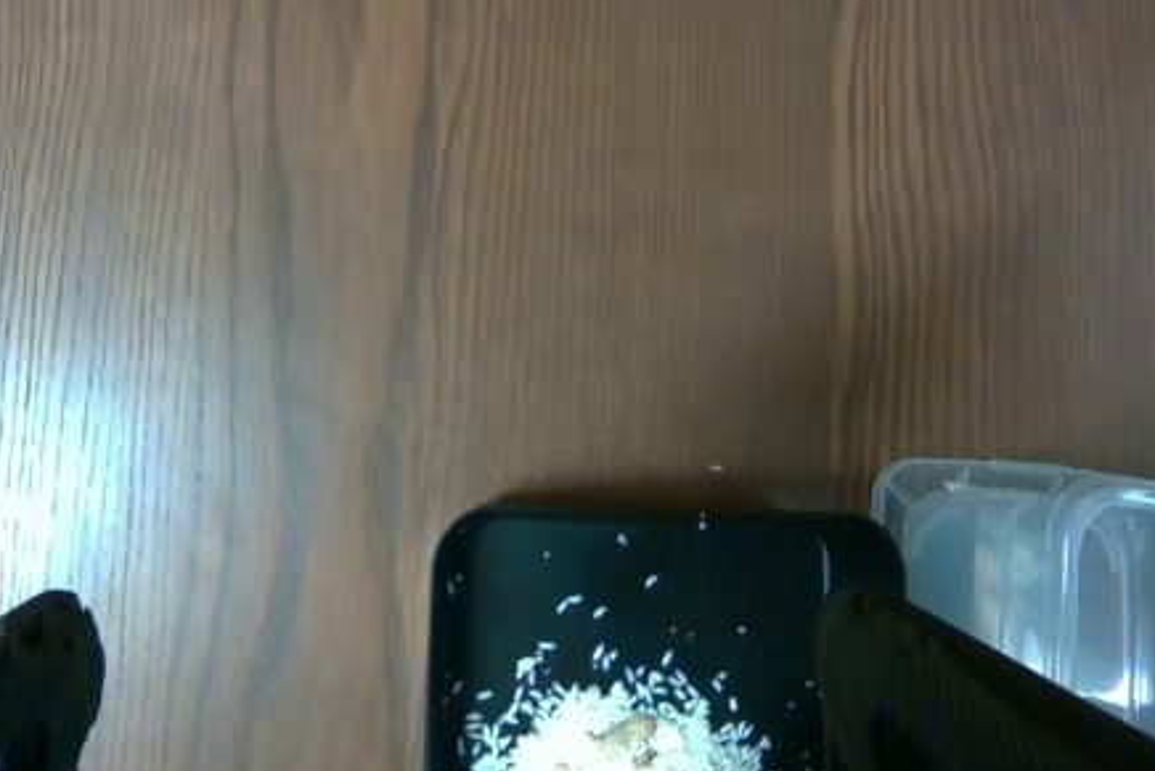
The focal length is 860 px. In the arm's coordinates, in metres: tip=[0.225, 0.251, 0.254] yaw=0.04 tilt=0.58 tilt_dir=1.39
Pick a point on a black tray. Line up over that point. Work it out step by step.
Black tray: at (748, 570)
Going straight down, the gripper lands at: (357, 481)
Error right in the picture ≈ 0.169 m
Error up in the picture ≈ -0.038 m
Picture right, in the arm's axes = (cos(yaw), sin(yaw)) = (cos(0.04), sin(0.04)) = (0.999, 0.040)
Picture up, in the arm's axes = (-sin(yaw), cos(yaw)) = (-0.040, 0.999)
Move = error right * picture right + error up * picture up = 0.169 * (0.999, 0.040) + (-0.038) * (-0.040, 0.999) = (0.170, -0.031) m
Target = tip + move = (0.225, 0.251) + (0.170, -0.031) = (0.395, 0.220) m
Distance to move = sqrt(0.170^2 + (-0.031)^2) = 0.173 m
Lined up already (within 0.02 m)? 0.173 >= 0.02, so no
